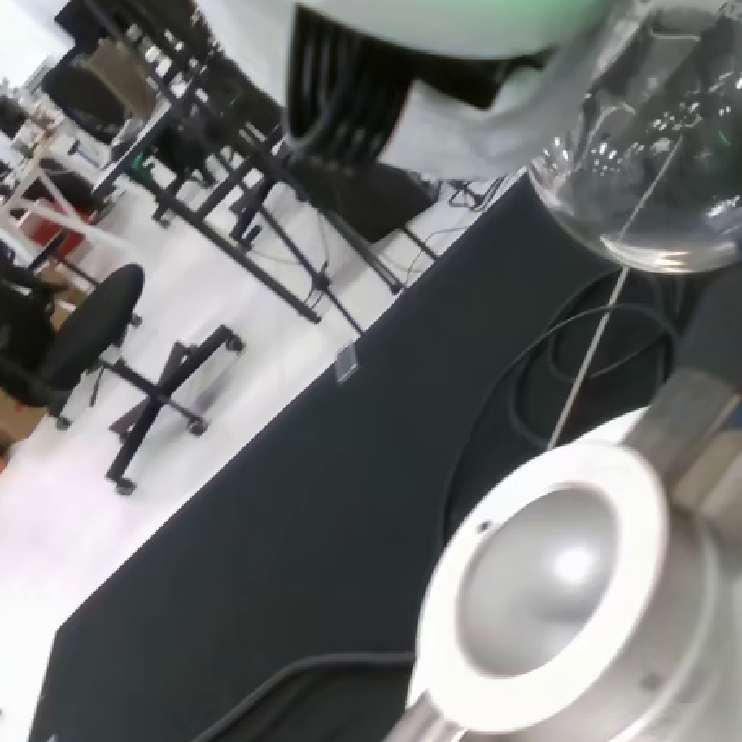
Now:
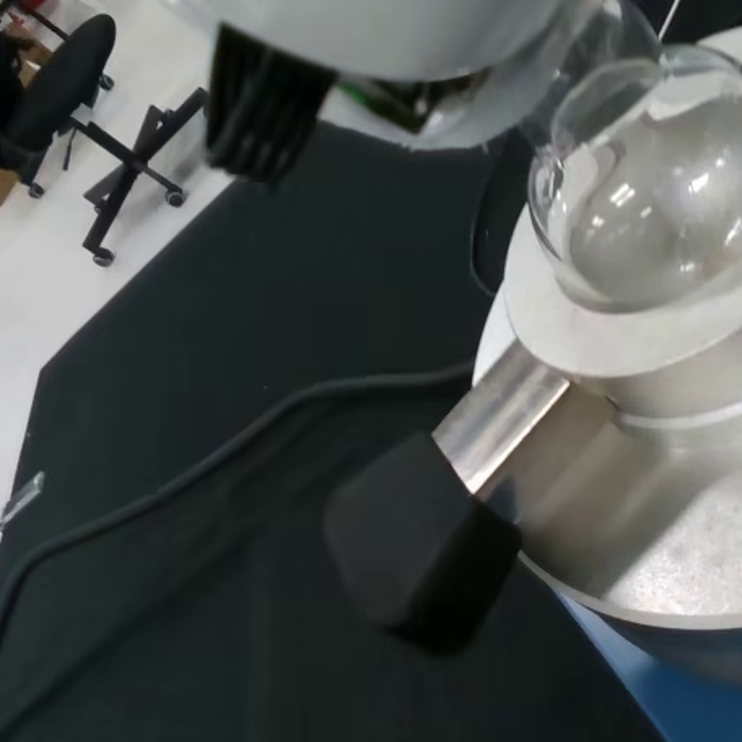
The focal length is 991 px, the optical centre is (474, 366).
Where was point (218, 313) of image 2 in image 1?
[219, 586]
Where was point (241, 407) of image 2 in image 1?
[235, 684]
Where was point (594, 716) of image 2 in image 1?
out of view
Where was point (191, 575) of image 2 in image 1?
out of view
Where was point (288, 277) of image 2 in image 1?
[282, 553]
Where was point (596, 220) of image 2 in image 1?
moved
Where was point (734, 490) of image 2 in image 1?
out of view
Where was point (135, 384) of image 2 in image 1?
[141, 657]
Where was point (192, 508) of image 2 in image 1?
out of view
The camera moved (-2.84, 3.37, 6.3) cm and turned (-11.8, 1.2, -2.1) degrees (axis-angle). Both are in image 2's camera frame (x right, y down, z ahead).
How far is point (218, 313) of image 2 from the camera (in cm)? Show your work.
Same point in image 1: (219, 586)
Lens distortion: small
Without the rotation = (219, 586) rotated by (11.8, -1.2, 2.1) degrees = (199, 369)
Parallax in y = 369 − 313 = 56 px
Pixels from centre = 369 − 366 = 3 px
Depth = (focal length × move down − pixels from centre × move ahead) / parallax = (991 × 3.37 − 3 × 6.3) / 56 = (3339.67 − 18.9) / 56 = 3320.77 / 56 = 59.3 cm
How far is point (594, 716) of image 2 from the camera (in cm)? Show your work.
Same point in image 1: out of view, so can't triangulate
Estimated depth ≈ 28.1 cm
